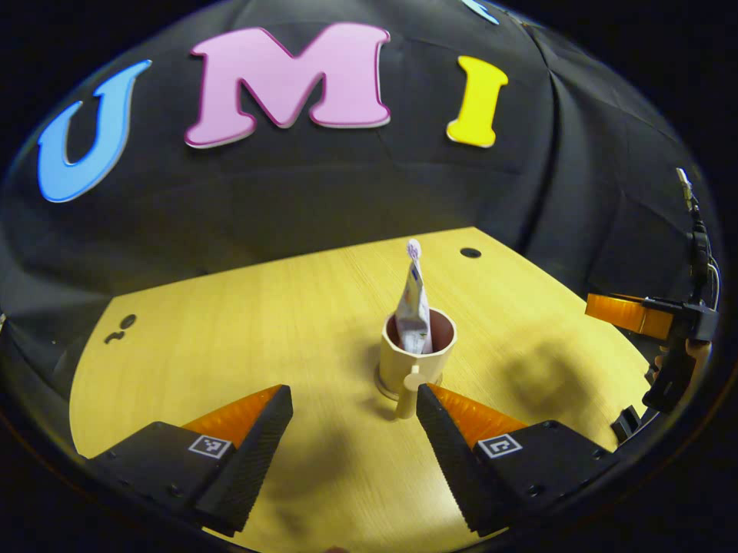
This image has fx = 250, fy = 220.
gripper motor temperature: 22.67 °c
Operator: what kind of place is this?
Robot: it's a light wood-look table in front of a black fabric backdrop with colorful letters on it.
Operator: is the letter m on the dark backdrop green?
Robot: no, it's pink
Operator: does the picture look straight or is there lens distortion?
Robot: strong fisheye distortion, dark corners
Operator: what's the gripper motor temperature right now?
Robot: 22.67 °c
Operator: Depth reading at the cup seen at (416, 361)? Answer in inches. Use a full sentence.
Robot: Looking through the camera, the cup seen at (416, 361) is about 7.4 in away.
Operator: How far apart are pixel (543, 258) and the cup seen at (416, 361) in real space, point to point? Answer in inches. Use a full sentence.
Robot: Measured point to point, pixel (543, 258) and the cup seen at (416, 361) are 28.4 in apart.
